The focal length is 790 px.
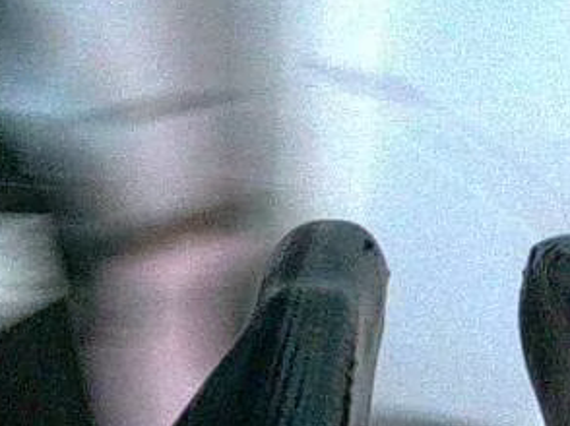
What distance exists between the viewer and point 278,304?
0.249 feet

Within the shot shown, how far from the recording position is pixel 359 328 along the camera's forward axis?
0.076 meters

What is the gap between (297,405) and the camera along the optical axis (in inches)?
2.54

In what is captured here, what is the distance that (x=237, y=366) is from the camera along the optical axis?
0.069 metres

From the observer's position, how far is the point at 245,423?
64mm

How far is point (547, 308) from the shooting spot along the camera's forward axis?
3.35 inches

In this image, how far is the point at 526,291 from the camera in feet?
0.317
